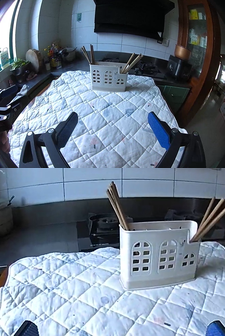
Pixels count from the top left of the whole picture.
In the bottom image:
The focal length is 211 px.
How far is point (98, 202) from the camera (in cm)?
114.8
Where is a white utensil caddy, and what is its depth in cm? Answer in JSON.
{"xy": [158, 257], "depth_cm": 46.6}
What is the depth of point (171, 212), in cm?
110.6
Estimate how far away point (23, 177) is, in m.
1.009
